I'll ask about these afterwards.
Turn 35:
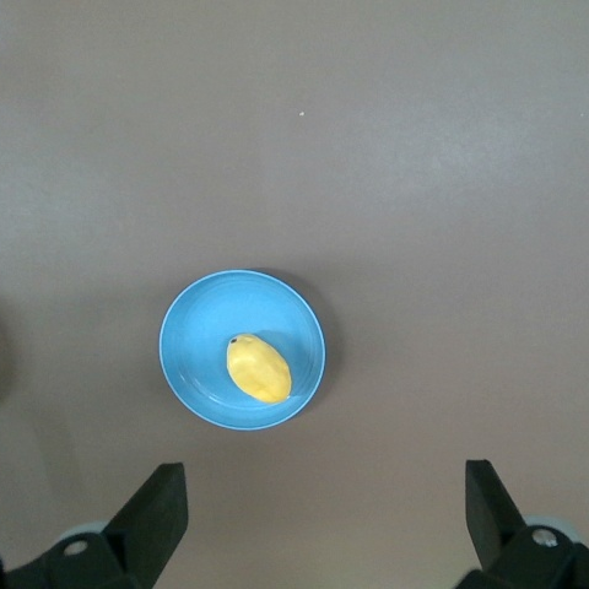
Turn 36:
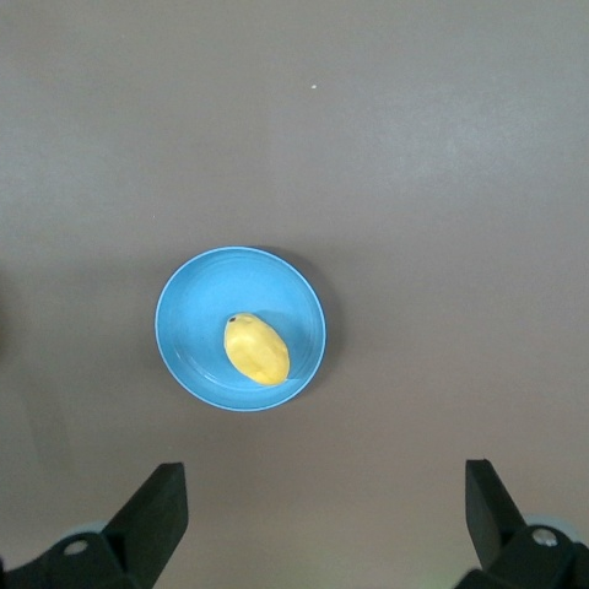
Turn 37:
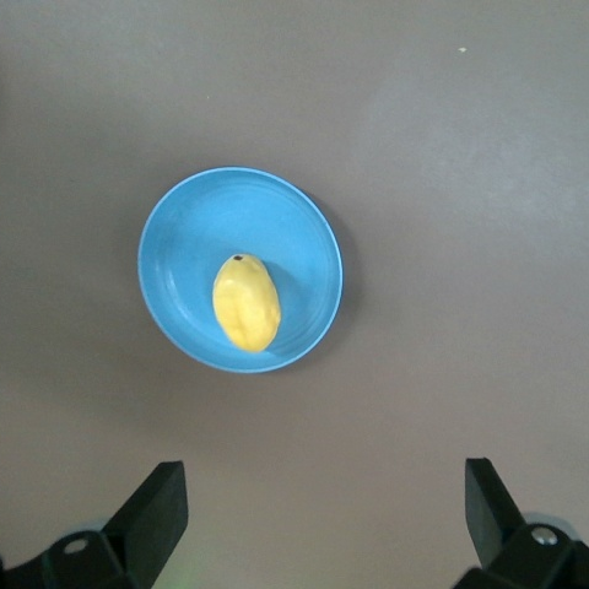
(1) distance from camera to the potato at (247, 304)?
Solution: 41.4 cm
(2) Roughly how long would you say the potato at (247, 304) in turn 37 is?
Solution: 8.8 cm
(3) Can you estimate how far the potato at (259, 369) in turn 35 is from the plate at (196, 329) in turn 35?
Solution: 10.6 cm
